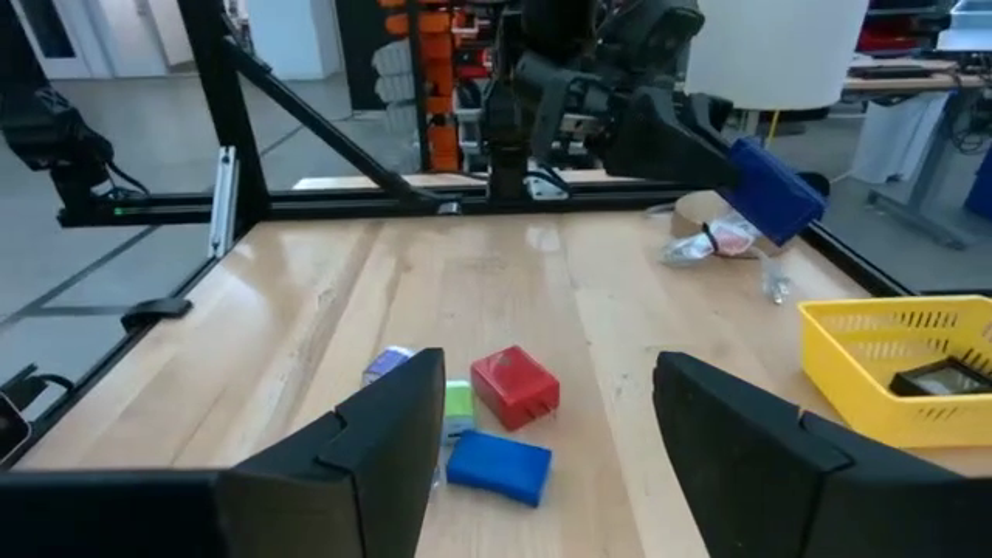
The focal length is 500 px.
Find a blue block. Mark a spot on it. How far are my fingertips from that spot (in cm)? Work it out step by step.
Where the fingertips would meet: pixel (547, 366), depth ≈ 10.9 cm
Blue block: pixel (501, 465), depth ≈ 31.9 cm
Ahead = object depth - fingertip depth = 31.9 - 10.9 = 21.0 cm
Right of the fingertips ≈ -0.9 cm
Down from the fingertips ≈ 9.9 cm
Straight-line distance = sqrt(ahead^2 + right^2 + down^2) = sqrt(21.0^2 + (-0.9)^2 + 9.9^2) = 23.2 cm
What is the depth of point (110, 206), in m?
0.715
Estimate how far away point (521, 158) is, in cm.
68.1
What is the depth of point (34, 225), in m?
2.815
